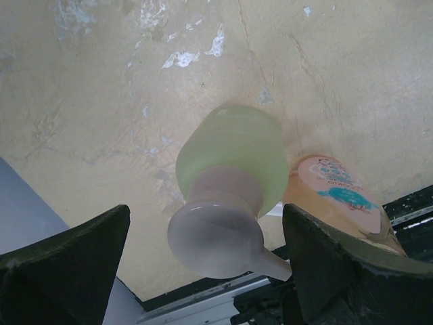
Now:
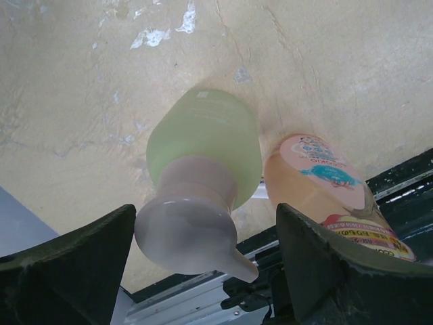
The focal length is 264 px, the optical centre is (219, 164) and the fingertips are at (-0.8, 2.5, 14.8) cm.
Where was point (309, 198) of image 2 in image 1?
[325, 218]
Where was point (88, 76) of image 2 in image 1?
[122, 91]
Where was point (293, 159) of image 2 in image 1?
[311, 180]
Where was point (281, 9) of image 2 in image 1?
[305, 38]
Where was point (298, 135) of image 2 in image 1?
[317, 157]
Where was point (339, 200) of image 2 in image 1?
[355, 222]
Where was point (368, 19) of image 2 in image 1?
[389, 50]
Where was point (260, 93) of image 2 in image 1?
[281, 114]
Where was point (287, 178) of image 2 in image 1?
[304, 198]
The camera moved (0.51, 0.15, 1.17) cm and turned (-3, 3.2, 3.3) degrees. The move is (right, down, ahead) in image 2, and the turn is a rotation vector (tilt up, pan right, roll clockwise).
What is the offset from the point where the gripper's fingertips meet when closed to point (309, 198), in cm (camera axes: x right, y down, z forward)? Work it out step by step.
Match in image 1: (325, 218)
Lens distortion: small
Corrected for the turn = (325, 218) rotated by (3, -3.2, -3.3) degrees = (310, 197)
Disparity in x = 310 - 309 = 1 px, too small to triangulate
Estimated depth ≈ 17.9 cm
Right of the camera = (x - centre x) × depth / focal length = (309 - 219) × 17.9 / 264 = 6.1 cm
Down from the camera = (y - centre y) × depth / focal length = (198 - 164) × 17.9 / 264 = 2.3 cm
From the fingertips = (right, down, depth) - fingertips = (6.1, 2.3, 17.9) - (-0.8, 2.5, 14.8) = (6.9, -0.2, 3.1) cm
Between the fingers? no
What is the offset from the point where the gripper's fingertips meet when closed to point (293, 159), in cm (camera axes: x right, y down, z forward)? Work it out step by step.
Match in image 1: (311, 180)
Lens distortion: small
Corrected for the turn = (311, 180) rotated by (3, -3.2, -3.3) degrees = (295, 161)
Disparity in x = 295 - 293 = 2 px, too small to triangulate
Estimated depth ≈ 22.5 cm
Right of the camera = (x - centre x) × depth / focal length = (293 - 219) × 22.5 / 264 = 6.3 cm
Down from the camera = (y - centre y) × depth / focal length = (159 - 164) × 22.5 / 264 = -0.4 cm
From the fingertips = (right, down, depth) - fingertips = (6.3, -0.4, 22.5) - (-0.8, 2.5, 14.8) = (7.1, -2.9, 7.7) cm
Between the fingers? no
